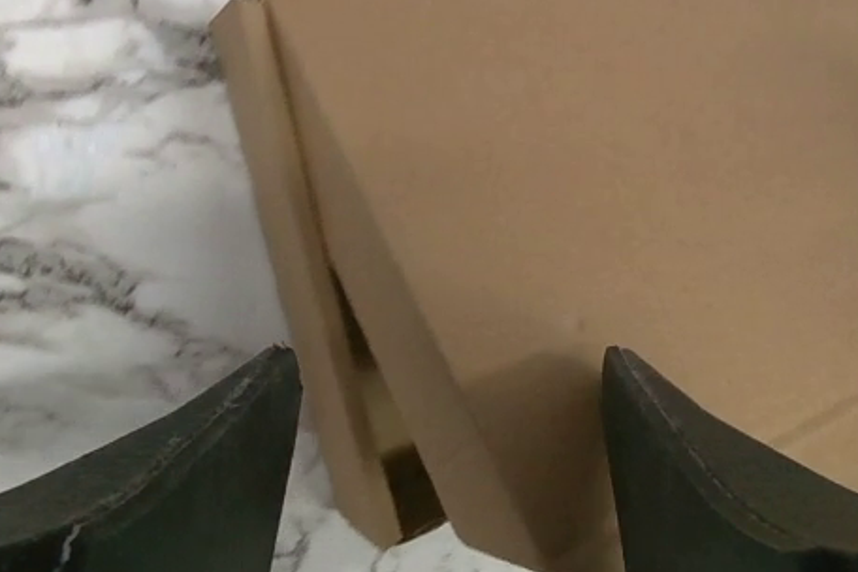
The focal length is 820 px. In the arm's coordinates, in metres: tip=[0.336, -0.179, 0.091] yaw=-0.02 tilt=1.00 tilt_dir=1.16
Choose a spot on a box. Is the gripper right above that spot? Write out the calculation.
Box: pixel (631, 147)
Going straight down, the gripper lands at: (447, 364)
Offset right in the image ~ 0.052 m
Offset up in the image ~ 0.045 m
Image right, in the arm's axes = (cos(yaw), sin(yaw)) = (cos(-0.02), sin(-0.02)) = (1.000, -0.020)
Image up, in the arm's axes = (-sin(yaw), cos(yaw)) = (0.020, 1.000)
Move = offset right * image right + offset up * image up = 0.052 * (1.000, -0.020) + 0.045 * (0.020, 1.000) = (0.053, 0.044) m
Target = tip + move = (0.336, -0.179) + (0.053, 0.044) = (0.389, -0.135) m
Distance to move = sqrt(0.053**2 + 0.044**2) = 0.069 m
Lined up (within 0.02 m)? 0.069 >= 0.02, so no
